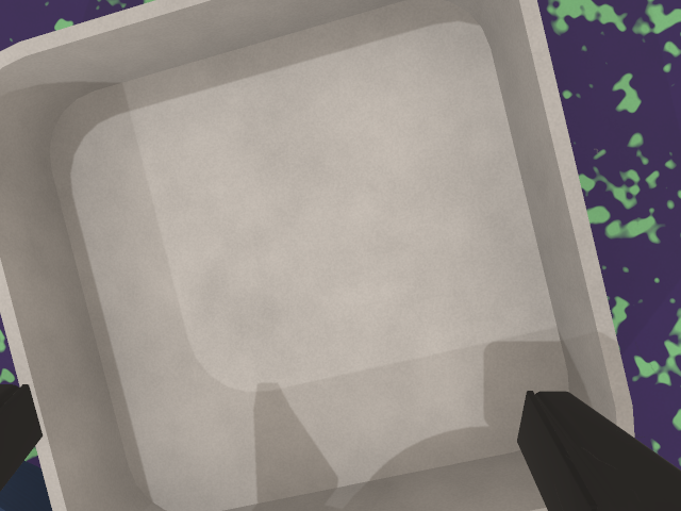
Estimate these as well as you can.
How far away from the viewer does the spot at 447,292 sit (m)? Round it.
0.17
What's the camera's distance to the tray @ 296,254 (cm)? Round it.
18
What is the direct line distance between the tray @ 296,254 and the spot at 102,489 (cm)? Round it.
10
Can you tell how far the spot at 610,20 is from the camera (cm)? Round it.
17
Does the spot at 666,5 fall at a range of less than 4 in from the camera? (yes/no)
no
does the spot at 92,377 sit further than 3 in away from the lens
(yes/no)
yes
